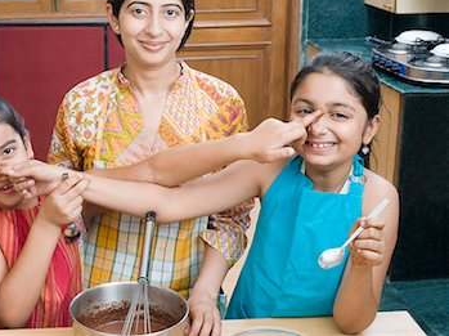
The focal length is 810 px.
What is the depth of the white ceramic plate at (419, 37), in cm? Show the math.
Edge pixels: (394, 38), (444, 38)
True span ≈ 23.1 cm
Apparent span = 444 − 394 = 50 px
Depth = focal length × true span ÷ apparent span = 810 × 23.1 ÷ 50 = 374.2 cm
